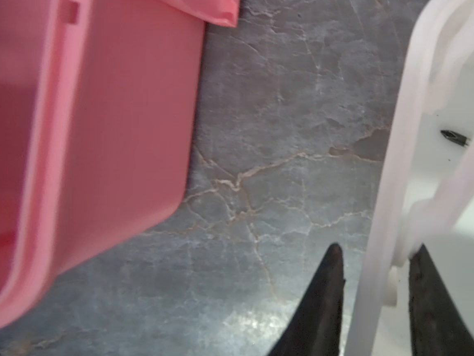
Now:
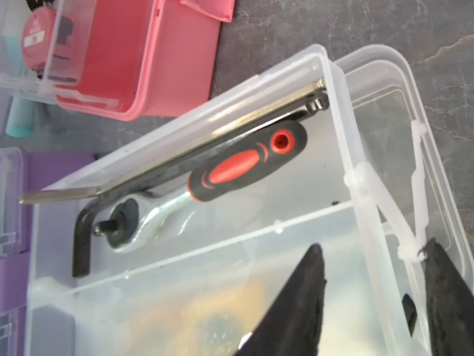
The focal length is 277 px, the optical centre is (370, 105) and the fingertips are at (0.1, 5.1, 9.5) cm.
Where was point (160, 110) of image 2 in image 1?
[90, 251]
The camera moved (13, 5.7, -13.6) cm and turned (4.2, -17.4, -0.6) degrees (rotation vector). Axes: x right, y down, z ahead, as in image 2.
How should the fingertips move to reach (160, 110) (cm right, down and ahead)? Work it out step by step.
In image 1: (90, 251)
Lens distortion: small
Without the rotation = (90, 251) rotated by (-4.2, 17.4, 0.6) degrees = (216, 242)
Parallax in y = 242 - 110 = 132 px
Pixels from centre = 242 - 105 = 137 px
Depth = (focal length × move down - pixels from centre × move ahead) / parallax = (277 × 5.7 - 137 × (-13.6)) / 132 = (1578.9 - (-1863.2)) / 132 = 3442.1 / 132 = 26.1 cm
Right of the camera = (x - centre x) × depth / focal length = (160 - 370) × 26.1 / 277 = -19.8 cm
Down from the camera = (y - centre y) × depth / focal length = (110 - 105) × 26.1 / 277 = 0.5 cm
From the fingertips = (right, down, depth) - fingertips = (-19.8, 0.5, 26.1) - (0.1, 5.1, 9.5) = (-19.9, -4.6, 16.6) cm
Between the fingers? no
